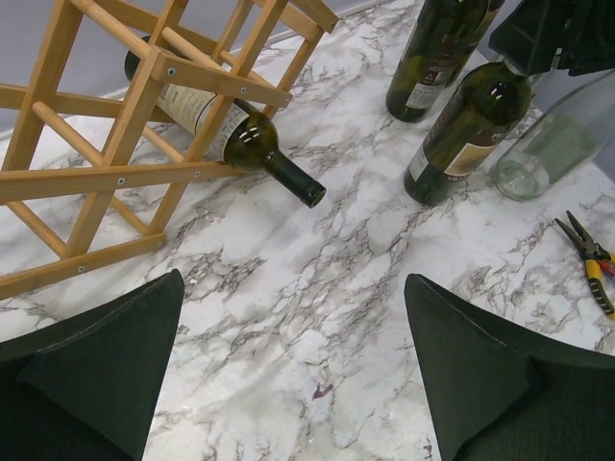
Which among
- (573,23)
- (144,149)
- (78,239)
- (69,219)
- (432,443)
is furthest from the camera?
(144,149)

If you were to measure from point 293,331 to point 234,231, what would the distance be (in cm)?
14.8

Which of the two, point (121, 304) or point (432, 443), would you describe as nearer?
point (121, 304)

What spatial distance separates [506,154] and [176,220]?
0.476 m

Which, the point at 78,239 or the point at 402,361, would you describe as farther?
the point at 402,361

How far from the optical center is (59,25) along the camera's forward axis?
309 millimetres

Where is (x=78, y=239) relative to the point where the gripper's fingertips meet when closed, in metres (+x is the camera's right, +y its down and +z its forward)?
(-0.209, -0.015, 0.197)

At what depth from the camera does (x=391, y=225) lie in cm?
52.4

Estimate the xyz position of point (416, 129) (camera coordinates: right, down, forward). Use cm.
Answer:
(16.9, -17.0, 60.0)

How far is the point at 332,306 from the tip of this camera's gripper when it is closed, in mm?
327

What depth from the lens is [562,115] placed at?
1.513ft

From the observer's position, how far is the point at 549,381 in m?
0.062

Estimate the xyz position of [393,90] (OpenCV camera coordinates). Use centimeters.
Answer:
(12.6, -22.1, 57.3)

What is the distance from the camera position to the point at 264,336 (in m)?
0.441

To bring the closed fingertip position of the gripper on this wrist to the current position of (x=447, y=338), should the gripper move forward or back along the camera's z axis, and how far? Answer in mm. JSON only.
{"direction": "back", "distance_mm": 43}

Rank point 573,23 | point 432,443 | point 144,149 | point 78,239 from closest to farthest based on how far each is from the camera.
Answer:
point 573,23 < point 78,239 < point 432,443 < point 144,149

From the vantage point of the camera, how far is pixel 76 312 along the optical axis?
424mm

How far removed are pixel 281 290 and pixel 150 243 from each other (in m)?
0.165

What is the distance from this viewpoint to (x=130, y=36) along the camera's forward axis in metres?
0.292

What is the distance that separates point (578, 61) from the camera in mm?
270

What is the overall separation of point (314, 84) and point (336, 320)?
383 millimetres

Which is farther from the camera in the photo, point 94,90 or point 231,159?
point 94,90

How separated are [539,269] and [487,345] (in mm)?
527

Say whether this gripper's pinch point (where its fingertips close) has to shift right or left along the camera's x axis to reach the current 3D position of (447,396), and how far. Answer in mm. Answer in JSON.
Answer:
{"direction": "right", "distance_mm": 46}

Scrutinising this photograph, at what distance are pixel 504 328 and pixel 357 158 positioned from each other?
0.491 m

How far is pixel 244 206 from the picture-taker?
50.6 cm

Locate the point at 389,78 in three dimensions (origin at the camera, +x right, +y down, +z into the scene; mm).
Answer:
(135, -268, 639)
